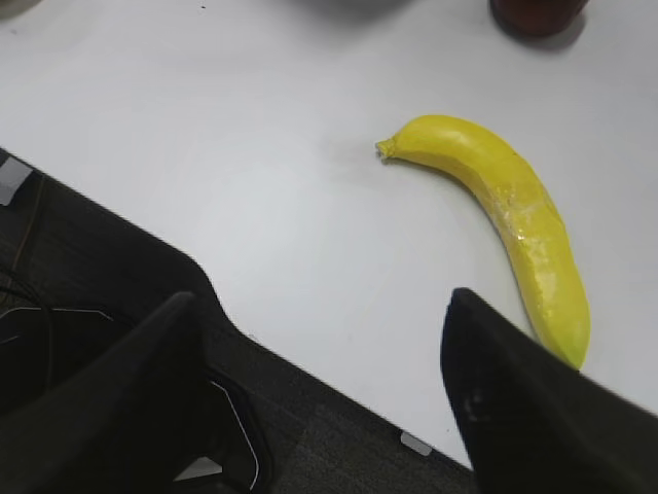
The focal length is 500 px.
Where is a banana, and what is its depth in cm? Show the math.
Position in the image: (504, 206)
Edge pixels: (417, 118), (590, 316)
Size in the image = √((590 - 417)² + (316 - 118)²) = 263 px
Actual size ≈ 15.3 cm
Depth = focal length · actual size / size in the image = 500 · 15.3 / 263 = 29.1 cm
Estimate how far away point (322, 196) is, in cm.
32.7
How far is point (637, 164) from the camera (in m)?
0.339
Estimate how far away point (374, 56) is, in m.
0.361
